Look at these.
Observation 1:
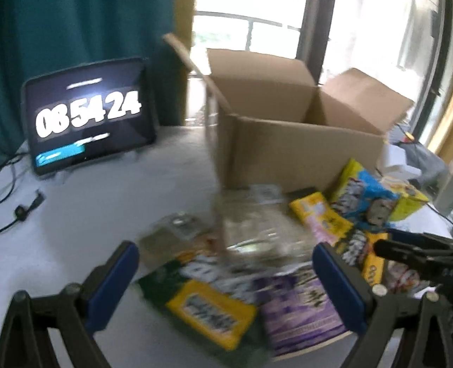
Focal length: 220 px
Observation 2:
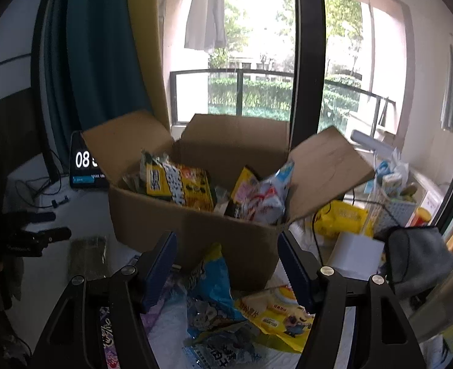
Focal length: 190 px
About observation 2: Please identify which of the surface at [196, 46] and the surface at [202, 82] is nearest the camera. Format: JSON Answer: {"value": "surface at [196, 46]"}
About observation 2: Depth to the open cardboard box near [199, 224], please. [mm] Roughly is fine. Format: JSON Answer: {"value_mm": 221}
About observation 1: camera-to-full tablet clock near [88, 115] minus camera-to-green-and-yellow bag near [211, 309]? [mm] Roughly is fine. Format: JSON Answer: {"value_mm": 152}
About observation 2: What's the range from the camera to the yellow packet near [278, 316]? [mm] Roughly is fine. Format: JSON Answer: {"value_mm": 153}
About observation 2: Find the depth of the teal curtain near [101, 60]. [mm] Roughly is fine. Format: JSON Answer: {"value_mm": 338}
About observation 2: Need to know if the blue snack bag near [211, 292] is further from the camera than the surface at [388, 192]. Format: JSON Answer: {"value": false}
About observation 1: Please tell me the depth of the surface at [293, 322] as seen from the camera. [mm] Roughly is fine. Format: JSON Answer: {"value_mm": 146}
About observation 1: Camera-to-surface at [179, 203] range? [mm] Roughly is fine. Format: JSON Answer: {"value_mm": 297}
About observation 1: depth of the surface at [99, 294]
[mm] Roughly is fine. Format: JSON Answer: {"value_mm": 65}
